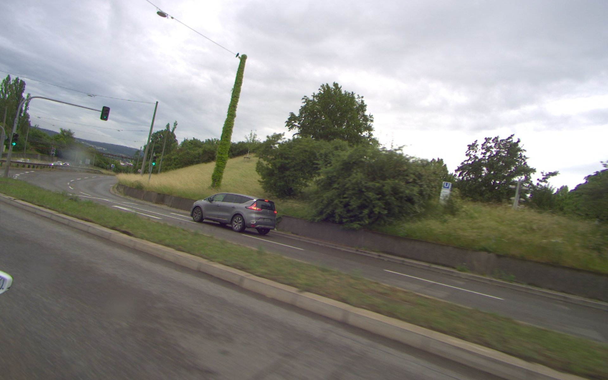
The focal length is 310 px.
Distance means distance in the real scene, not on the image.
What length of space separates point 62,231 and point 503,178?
46.2 metres

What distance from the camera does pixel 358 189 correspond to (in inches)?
556

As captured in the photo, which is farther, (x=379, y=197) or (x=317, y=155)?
(x=317, y=155)

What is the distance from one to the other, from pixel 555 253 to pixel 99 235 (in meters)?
13.9

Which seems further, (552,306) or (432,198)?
(432,198)

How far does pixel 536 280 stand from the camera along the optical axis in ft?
34.7

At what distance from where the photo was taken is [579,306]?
9.11 metres

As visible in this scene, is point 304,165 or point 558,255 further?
point 304,165

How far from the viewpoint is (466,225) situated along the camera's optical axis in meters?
13.4

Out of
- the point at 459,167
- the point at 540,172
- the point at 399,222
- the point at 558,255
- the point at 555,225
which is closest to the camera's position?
the point at 558,255

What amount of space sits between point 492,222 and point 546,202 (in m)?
28.8

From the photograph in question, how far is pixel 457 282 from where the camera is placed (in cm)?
958

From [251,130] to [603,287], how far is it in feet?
115

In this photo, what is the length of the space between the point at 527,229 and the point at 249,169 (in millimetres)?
24626

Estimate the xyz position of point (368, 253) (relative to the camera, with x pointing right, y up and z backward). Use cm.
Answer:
(266, -224, -1320)

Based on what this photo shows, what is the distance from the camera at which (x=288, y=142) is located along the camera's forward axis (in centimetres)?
1939

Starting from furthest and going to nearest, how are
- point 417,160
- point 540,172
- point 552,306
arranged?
point 540,172 → point 417,160 → point 552,306

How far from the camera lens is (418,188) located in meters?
15.1

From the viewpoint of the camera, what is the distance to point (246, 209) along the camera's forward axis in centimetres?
1352

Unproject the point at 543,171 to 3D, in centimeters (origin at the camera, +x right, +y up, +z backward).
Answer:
(2944, 325, -3860)

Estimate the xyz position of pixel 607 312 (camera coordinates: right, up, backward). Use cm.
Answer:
(852, -308, -881)

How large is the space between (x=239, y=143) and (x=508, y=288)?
52295 millimetres

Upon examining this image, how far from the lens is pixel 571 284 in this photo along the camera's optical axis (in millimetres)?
10082
